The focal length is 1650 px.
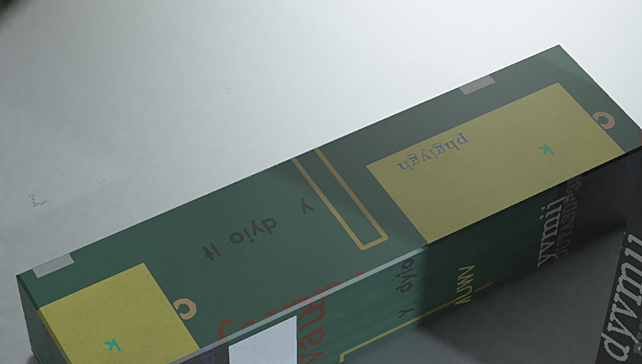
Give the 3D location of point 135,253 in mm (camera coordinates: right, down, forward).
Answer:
(-49, 19, 436)

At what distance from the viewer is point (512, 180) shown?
0.454 meters

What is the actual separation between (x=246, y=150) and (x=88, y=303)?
0.100 meters

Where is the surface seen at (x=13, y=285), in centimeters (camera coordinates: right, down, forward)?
(-8.8, 3.0, 47.3)

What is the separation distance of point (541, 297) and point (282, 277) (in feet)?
0.274

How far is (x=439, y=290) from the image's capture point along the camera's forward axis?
0.457 m

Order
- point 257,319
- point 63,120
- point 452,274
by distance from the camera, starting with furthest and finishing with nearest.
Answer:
point 63,120, point 452,274, point 257,319

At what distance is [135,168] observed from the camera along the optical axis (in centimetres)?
50.3

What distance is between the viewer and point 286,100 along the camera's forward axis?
52.2 centimetres

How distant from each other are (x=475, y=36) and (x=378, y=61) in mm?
34

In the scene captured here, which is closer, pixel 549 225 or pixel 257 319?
pixel 257 319

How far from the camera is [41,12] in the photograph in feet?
1.799

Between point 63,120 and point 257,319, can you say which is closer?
point 257,319

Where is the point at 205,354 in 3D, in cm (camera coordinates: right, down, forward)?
(-2.9, 4.3, 41.7)

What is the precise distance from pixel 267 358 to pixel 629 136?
4.76 inches

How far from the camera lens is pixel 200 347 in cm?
41.6

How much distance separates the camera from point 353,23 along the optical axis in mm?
546

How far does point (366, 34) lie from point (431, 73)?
0.027m

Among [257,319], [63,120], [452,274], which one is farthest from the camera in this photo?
[63,120]

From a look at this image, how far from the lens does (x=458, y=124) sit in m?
0.468

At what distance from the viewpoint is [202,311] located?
0.423 metres

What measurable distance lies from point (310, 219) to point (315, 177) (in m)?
0.015
